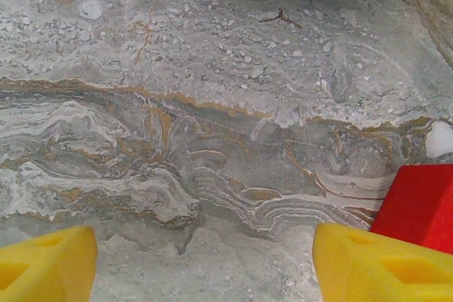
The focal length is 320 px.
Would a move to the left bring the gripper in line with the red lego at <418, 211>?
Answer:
no
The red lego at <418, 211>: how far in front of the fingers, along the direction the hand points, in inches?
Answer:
1.1 in
